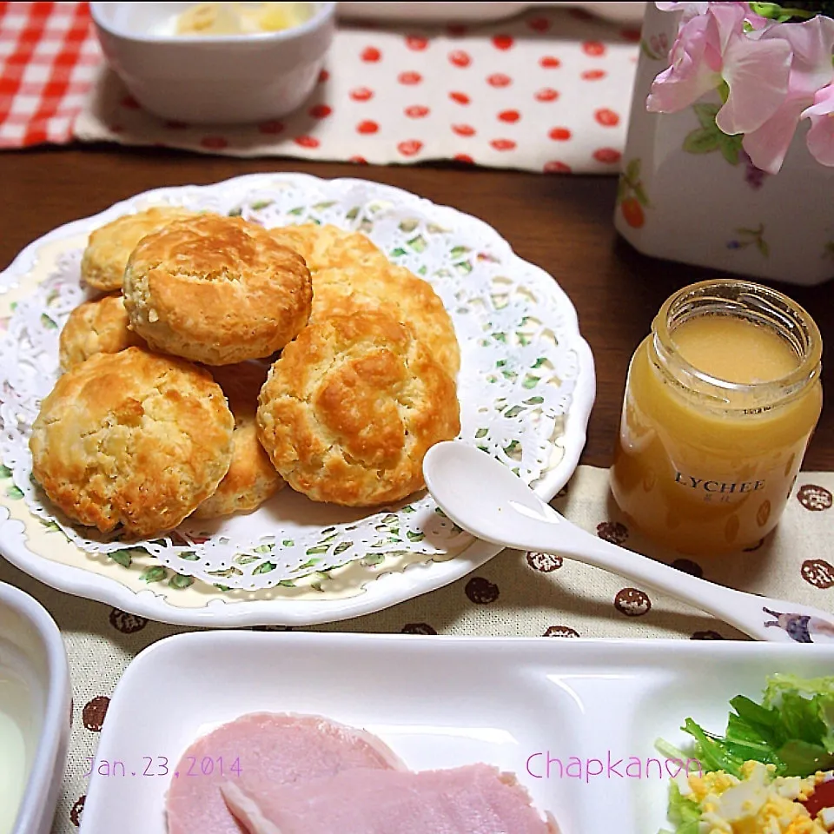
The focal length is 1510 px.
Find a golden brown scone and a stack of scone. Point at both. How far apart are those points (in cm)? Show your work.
Golden brown scone: at (132, 441), depth ≈ 44.1 cm
Stack of scone: at (217, 381), depth ≈ 47.8 cm
Offset in the image plane ≈ 2.7 cm
Depth offset = 47.8 - 44.1 = 3.7 cm
Straight-line distance = sqrt(offset in the image plane^2 + depth offset^2) = sqrt(2.7^2 + 3.7^2) = 4.6 cm
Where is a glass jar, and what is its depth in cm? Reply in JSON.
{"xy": [718, 417], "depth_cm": 43.4}
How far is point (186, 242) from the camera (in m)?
0.464
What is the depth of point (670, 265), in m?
0.570
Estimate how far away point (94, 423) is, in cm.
44.3
